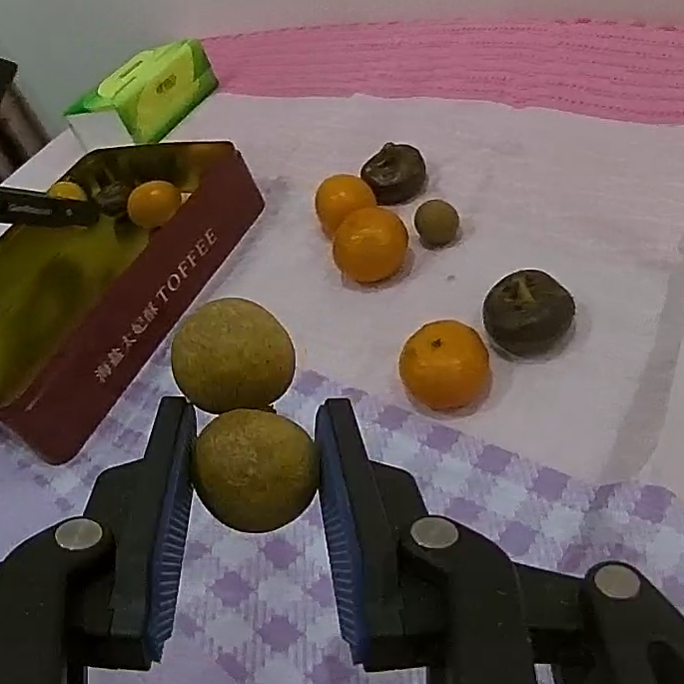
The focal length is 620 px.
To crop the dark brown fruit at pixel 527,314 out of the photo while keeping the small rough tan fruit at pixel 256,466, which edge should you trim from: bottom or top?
Top.
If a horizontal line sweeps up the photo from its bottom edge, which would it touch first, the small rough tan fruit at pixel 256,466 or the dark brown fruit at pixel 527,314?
The small rough tan fruit.
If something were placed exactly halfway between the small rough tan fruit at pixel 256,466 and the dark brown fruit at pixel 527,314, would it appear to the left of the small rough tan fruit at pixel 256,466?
No.
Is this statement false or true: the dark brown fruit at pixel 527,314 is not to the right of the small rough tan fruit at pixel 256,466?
False.
